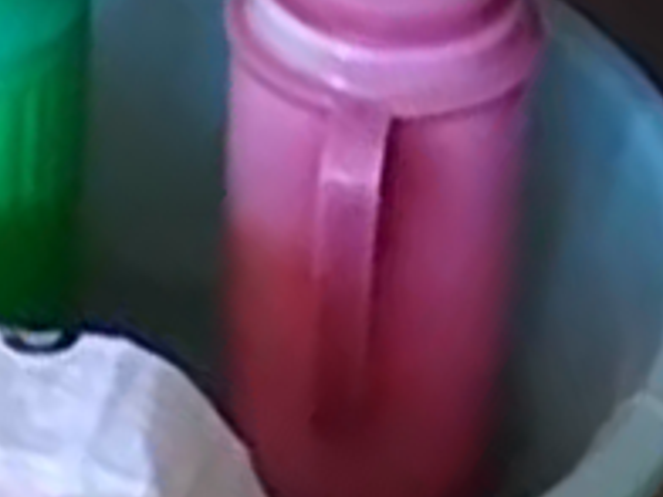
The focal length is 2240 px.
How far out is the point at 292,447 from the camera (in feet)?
2.929

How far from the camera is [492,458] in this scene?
0.952 metres

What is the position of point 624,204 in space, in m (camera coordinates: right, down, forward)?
(0.121, -0.018, 0.929)

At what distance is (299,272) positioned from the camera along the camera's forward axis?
840mm

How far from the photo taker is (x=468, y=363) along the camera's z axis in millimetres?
879

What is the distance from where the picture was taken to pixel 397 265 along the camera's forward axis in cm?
82.9

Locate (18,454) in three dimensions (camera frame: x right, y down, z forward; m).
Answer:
(-0.086, 0.057, 0.618)

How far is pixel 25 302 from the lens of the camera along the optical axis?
849 mm

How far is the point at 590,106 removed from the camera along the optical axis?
3.166ft

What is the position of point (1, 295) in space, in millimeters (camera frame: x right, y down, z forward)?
(-124, 18, 847)

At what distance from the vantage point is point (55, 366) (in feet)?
2.116

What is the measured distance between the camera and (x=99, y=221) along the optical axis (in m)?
1.050
